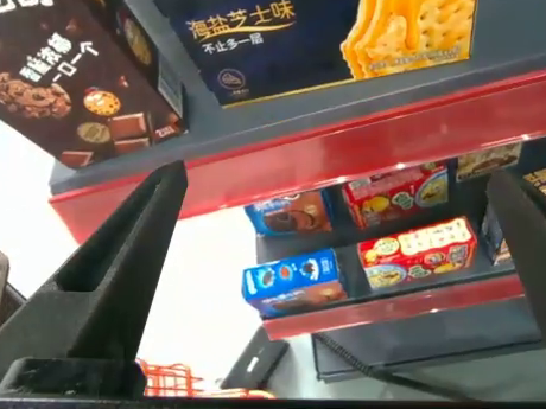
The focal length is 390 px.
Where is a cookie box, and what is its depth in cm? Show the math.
Location: (429, 250)
Opposite edges: (363, 269), (476, 240)
Size in the image = √((476 − 363)² + (269 − 240)²) = 117 px
Real size ≈ 14.6 cm
Depth = focal length × real size / size in the image = 390 × 14.6 / 117 = 48.7 cm
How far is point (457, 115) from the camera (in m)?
0.224
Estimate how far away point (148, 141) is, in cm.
25.3
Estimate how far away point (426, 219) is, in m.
0.597
